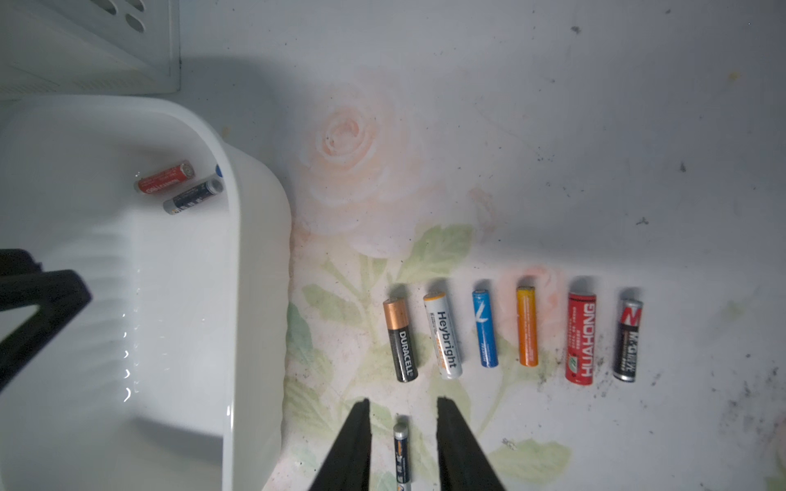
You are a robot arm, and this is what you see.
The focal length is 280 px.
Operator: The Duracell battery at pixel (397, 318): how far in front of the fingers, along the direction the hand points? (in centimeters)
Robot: approx. 7.2 cm
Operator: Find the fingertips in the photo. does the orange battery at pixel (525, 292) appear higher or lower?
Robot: higher
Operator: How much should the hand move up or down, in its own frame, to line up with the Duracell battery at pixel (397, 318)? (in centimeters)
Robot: down by 2.1 cm
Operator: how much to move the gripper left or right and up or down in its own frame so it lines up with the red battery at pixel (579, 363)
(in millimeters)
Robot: right by 102 mm, down by 33 mm
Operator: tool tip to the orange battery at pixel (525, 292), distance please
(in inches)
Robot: approx. 4.0 in
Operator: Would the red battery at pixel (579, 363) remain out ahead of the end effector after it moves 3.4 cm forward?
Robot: yes
